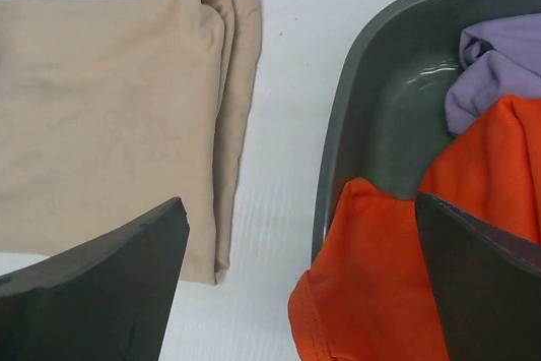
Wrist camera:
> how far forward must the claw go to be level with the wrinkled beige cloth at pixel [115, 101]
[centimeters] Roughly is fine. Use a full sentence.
The forward offset of the wrinkled beige cloth at pixel [115, 101] from the gripper's fingertips along the approach axis is 16 cm.
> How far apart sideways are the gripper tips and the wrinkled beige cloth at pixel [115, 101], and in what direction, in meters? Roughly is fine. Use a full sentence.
The lateral offset of the wrinkled beige cloth at pixel [115, 101] from the gripper fingertips is 0.16 m left.
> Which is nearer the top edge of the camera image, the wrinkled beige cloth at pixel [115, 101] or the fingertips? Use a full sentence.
The wrinkled beige cloth at pixel [115, 101] is nearer the top of the camera image than the fingertips.
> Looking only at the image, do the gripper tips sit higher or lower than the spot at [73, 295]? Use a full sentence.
In the image, the gripper tips appear higher than the spot at [73, 295].
